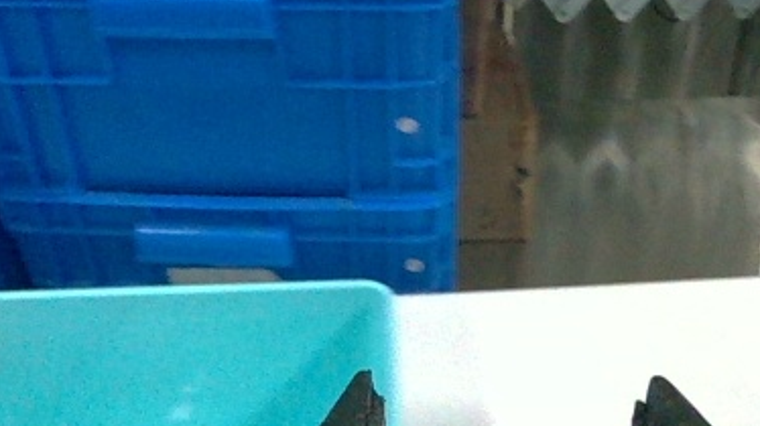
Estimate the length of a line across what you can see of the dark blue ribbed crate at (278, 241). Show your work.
True size ≈ 30.5 cm
Edge pixels: (17, 240), (453, 242)
Size in the image = sqrt((453 - 17)^2 + (242 - 240)^2) = 436 px
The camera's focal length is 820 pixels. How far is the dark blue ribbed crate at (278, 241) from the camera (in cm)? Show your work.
Depth = focal length * true size / size in the image = 820 * 30.5 / 436 = 57.4 cm
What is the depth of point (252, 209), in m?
0.536
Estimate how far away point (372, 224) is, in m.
0.544
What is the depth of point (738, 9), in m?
1.310
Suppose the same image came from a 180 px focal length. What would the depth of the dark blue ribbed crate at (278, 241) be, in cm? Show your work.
Depth = focal length * true size / size in the image = 180 * 30.5 / 436 = 12.6 cm
